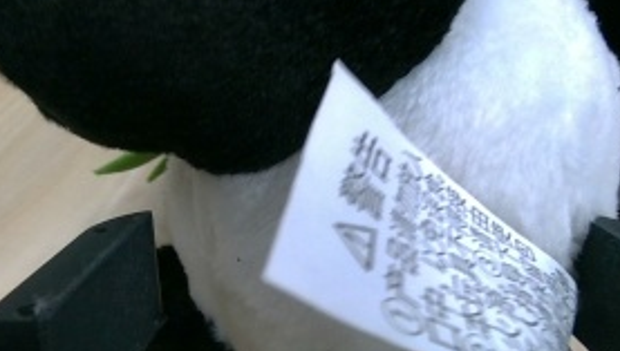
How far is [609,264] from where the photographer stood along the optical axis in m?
0.08

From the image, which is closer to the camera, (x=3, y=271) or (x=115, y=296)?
(x=115, y=296)

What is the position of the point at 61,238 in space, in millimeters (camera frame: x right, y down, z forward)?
(-105, 27, 206)

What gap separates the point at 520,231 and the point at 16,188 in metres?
0.21

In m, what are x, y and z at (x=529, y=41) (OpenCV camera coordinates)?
(0.043, -0.026, 0.095)

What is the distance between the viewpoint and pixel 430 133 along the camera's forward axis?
0.09 m

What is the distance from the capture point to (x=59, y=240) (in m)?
0.20

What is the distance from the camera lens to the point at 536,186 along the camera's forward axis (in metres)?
0.09

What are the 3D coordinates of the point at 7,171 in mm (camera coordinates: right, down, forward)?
(-139, -2, 225)

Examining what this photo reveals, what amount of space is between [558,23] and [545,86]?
0.047 feet

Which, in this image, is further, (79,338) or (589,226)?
(589,226)

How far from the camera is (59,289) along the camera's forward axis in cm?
6.2

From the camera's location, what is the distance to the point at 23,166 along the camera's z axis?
0.745ft

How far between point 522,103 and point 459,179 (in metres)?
0.02

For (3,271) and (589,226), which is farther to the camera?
(3,271)

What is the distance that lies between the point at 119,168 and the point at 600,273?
20.8 cm

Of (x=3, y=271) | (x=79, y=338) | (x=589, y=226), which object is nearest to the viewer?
(x=79, y=338)

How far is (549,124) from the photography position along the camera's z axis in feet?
0.31

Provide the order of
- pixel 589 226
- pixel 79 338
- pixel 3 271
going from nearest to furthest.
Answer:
1. pixel 79 338
2. pixel 589 226
3. pixel 3 271

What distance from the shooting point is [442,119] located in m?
0.09

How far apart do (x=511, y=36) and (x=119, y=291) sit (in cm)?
8.4

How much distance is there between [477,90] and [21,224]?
19.7 centimetres

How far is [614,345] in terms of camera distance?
0.08 meters
